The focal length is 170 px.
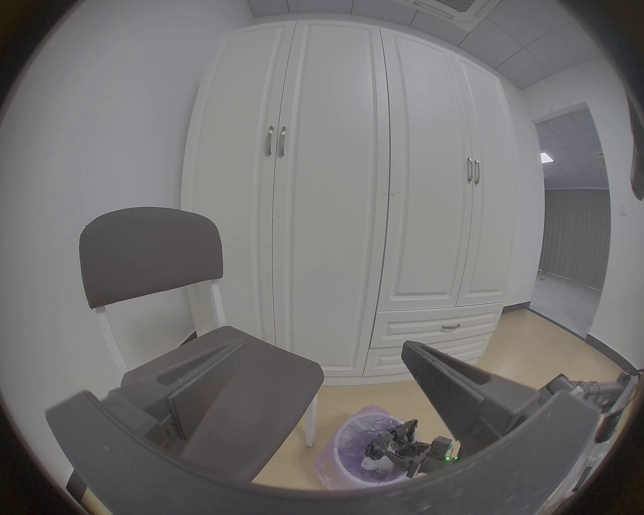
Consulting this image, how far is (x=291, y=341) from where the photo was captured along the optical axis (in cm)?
67.9

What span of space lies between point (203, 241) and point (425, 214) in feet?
2.453

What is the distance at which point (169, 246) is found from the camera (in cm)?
34.5

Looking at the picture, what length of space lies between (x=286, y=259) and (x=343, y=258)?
0.201 metres

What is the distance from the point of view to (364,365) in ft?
2.332

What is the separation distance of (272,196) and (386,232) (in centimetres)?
41.6

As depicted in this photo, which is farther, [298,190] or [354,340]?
[354,340]

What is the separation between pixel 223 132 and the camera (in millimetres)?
511

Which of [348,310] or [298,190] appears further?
[348,310]

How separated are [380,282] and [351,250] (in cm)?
16.9

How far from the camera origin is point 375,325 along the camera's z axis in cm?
66.3

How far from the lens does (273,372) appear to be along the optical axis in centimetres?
34.4

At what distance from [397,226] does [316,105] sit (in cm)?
52.9

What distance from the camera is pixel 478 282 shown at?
25.24 inches

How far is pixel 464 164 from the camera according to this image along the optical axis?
536mm

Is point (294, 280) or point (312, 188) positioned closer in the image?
point (312, 188)

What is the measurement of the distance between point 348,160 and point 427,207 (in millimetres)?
336

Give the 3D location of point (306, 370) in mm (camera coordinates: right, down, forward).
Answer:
(-36, 262, 362)

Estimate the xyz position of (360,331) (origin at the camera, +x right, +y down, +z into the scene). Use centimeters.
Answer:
(15.9, 29.7, 67.0)

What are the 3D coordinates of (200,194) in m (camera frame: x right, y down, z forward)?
(-0.458, -0.242, 0.557)

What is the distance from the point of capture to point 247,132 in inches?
20.28
